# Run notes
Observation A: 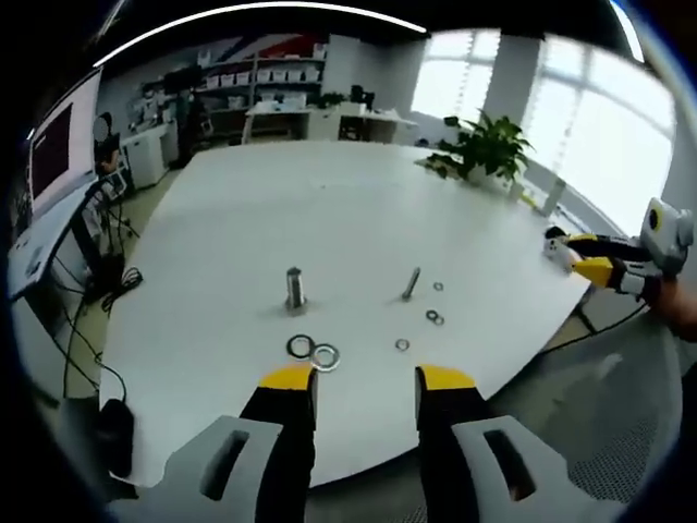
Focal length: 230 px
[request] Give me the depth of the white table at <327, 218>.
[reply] roughly 48 cm
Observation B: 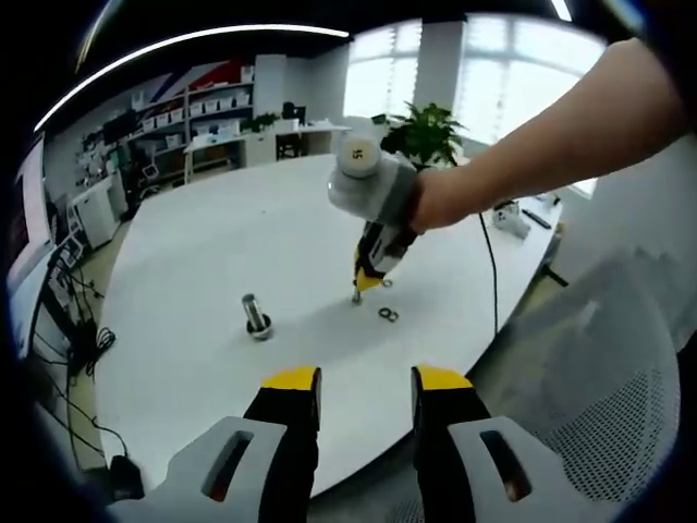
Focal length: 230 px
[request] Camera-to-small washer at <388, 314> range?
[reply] roughly 34 cm
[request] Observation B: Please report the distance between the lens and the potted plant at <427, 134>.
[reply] roughly 80 cm
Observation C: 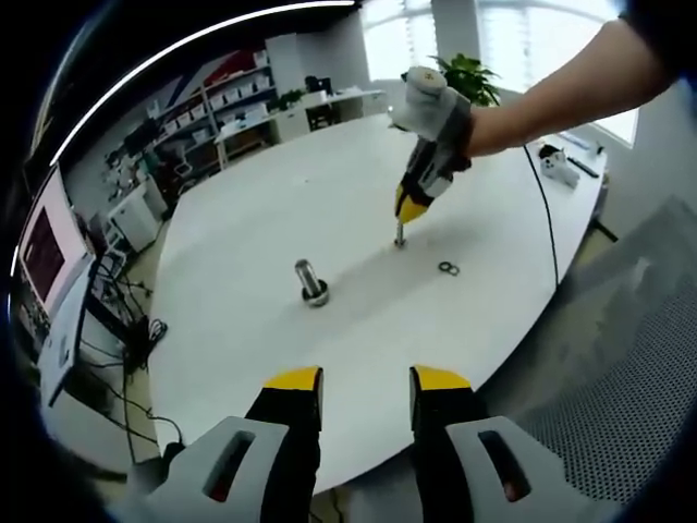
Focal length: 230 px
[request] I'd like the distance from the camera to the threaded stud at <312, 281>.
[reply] roughly 28 cm
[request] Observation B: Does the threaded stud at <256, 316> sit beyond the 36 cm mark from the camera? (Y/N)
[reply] N
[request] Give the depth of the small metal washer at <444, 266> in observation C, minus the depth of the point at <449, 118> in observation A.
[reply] -46 cm
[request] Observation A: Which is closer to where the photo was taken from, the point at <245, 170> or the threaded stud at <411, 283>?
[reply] the threaded stud at <411, 283>
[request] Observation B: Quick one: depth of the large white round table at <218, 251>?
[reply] roughly 43 cm
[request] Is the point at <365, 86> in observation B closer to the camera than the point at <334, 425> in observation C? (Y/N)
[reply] N
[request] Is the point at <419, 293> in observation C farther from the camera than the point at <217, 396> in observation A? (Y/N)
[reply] Y
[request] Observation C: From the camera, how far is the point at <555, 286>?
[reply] roughly 26 cm
